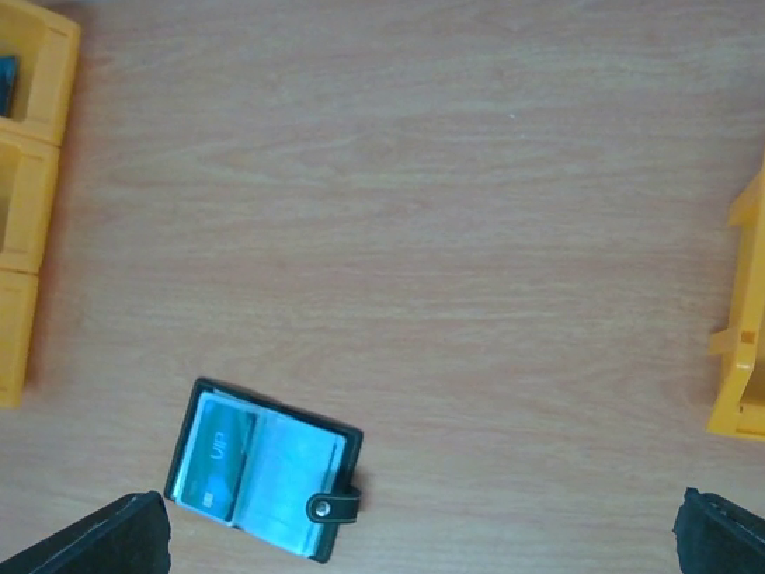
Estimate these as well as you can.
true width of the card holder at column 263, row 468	10.3 cm
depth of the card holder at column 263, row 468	43.2 cm
